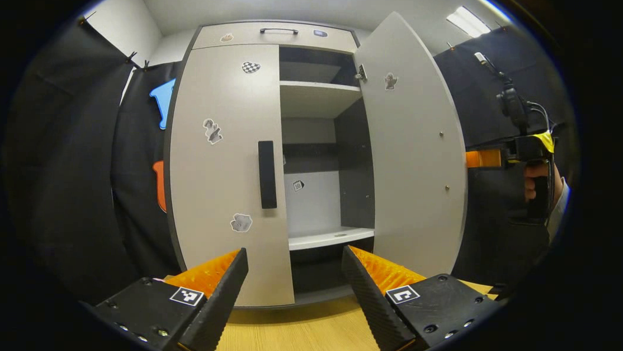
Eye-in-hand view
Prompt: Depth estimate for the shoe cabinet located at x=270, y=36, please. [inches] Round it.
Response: 15 in

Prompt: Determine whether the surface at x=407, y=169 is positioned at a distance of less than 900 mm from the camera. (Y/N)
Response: Y

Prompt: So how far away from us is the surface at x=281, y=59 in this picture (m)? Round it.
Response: 0.46 m

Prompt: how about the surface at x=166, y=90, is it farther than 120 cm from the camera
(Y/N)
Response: N

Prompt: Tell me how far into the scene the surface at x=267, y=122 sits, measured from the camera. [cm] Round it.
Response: 37 cm

